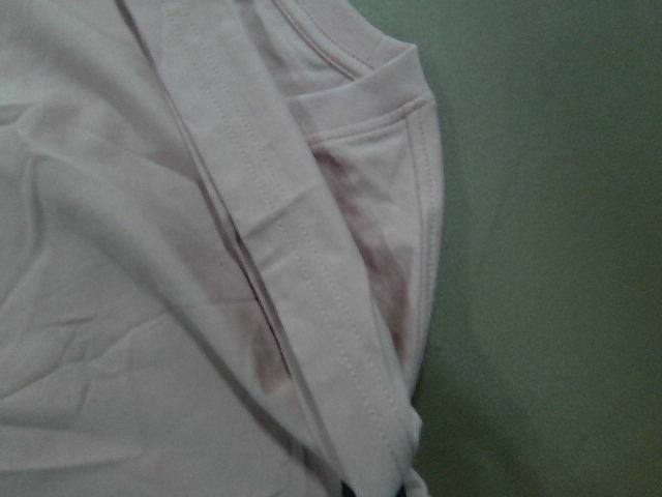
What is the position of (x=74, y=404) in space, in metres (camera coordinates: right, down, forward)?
(-0.085, 0.052, 0.158)

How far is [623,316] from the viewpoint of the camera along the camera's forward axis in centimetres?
16.7

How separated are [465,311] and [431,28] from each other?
110 millimetres

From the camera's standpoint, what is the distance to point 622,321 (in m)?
0.167

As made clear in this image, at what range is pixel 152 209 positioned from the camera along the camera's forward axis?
6.71 inches

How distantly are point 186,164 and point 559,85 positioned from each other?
144 millimetres

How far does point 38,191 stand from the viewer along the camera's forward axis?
17.1 cm

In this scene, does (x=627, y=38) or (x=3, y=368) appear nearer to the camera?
(x=3, y=368)

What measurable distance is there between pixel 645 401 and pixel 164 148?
190mm

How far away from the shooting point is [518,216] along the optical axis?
0.173 meters

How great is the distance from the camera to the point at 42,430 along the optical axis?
0.156 m

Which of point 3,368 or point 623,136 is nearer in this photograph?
point 3,368

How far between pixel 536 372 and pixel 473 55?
12.0 centimetres

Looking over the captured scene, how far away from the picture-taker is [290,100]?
179 millimetres

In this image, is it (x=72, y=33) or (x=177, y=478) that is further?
(x=72, y=33)

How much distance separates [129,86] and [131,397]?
11.2 cm

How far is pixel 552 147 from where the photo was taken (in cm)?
17.8

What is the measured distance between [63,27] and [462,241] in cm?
17.0

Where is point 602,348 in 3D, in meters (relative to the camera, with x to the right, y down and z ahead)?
(0.093, 0.035, 0.165)

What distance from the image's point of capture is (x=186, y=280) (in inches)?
6.54

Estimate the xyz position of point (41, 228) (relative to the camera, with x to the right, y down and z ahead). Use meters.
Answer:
(-0.102, -0.007, 0.168)
